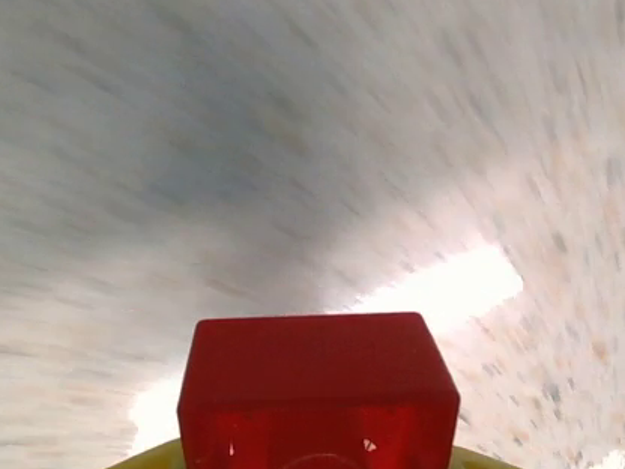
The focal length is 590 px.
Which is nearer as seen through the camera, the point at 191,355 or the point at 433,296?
the point at 191,355

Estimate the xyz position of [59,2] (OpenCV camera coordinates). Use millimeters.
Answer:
(-51, -47, 120)

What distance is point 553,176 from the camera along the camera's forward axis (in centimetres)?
14.1

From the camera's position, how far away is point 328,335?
7.6 centimetres

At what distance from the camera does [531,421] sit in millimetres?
159

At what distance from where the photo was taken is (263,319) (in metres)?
0.08

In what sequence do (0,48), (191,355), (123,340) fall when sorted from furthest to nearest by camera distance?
1. (123,340)
2. (0,48)
3. (191,355)

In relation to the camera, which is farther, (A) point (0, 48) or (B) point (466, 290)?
(B) point (466, 290)

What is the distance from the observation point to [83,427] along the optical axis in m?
0.15

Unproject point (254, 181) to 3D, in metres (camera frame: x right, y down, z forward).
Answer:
(-0.013, -0.012, 0.134)

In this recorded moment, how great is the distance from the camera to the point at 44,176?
0.424 ft

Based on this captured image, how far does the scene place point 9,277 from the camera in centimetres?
13.5

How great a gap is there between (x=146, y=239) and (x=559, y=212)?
0.326 feet

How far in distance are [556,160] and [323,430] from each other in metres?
0.10

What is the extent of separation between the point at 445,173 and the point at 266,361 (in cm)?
8.2

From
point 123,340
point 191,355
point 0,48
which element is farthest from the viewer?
point 123,340

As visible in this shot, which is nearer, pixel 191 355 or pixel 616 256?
pixel 191 355

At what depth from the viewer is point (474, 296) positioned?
147 millimetres

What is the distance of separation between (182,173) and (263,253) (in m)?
0.03

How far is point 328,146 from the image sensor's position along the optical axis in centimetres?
13.4

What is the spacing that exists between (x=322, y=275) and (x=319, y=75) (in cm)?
4.6

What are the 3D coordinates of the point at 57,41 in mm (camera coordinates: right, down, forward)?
(-53, -40, 122)
